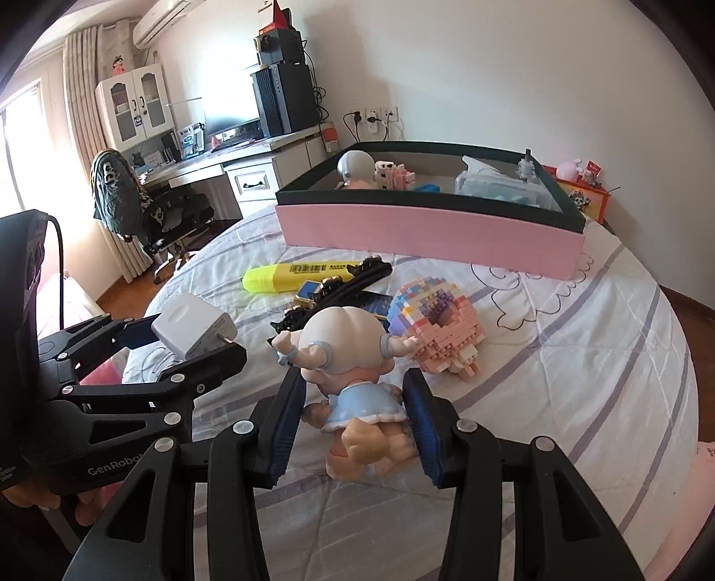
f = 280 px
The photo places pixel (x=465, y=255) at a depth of twenty-one centimetres.
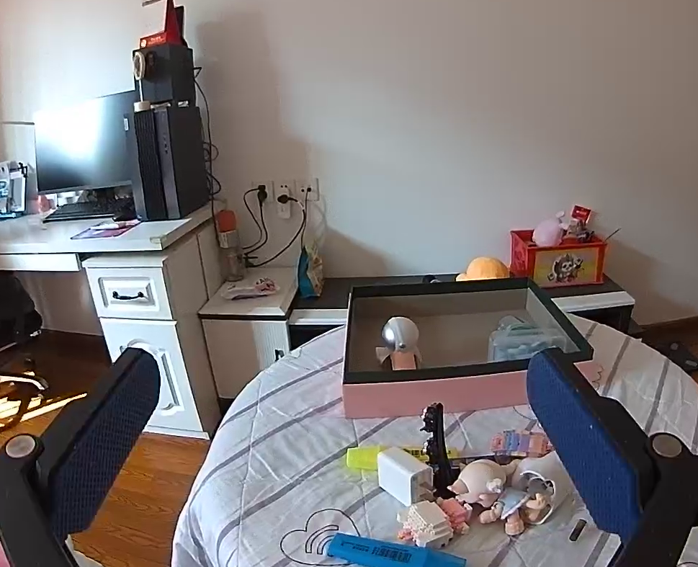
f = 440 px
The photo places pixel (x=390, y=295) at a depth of sixty-seven centimetres.
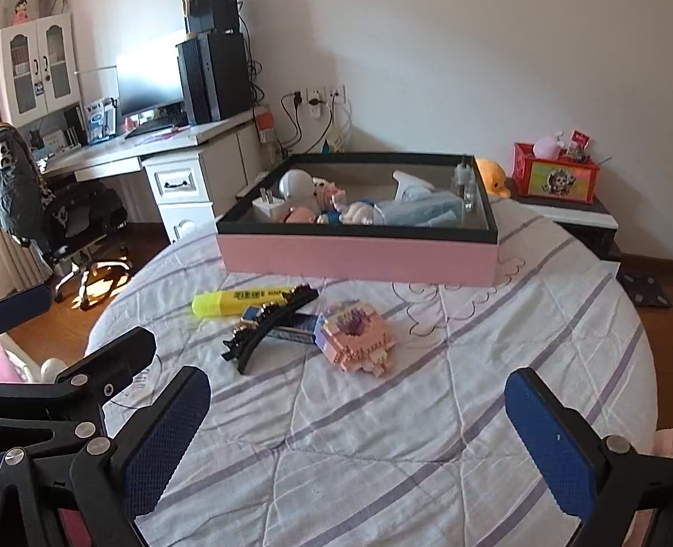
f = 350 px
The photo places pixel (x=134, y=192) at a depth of two hundred nine centimetres.
